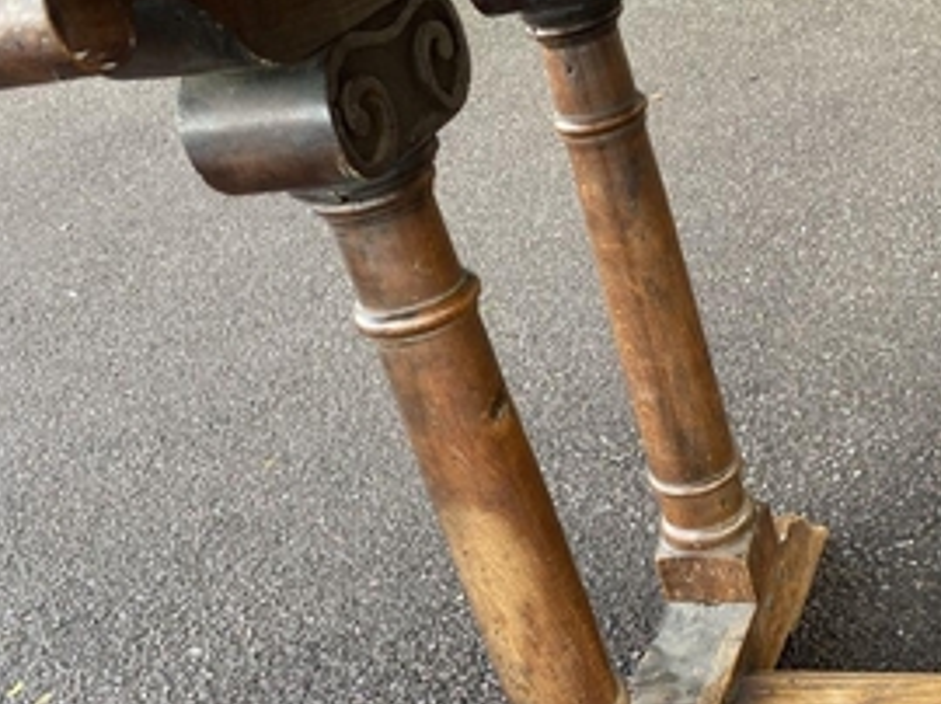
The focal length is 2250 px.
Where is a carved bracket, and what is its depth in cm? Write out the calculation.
Location: (332, 106)
Opposite edges: (193, 162), (468, 50)
Apparent size = sqrt((468 - 193)^2 + (162 - 50)^2) = 297 px
Physical size: about 17.9 cm
Distance = focal length * physical size / apparent size = 2250 * 17.9 / 297 = 135.6 cm
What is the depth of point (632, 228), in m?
1.80
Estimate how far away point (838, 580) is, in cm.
211.2
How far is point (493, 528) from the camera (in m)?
1.54
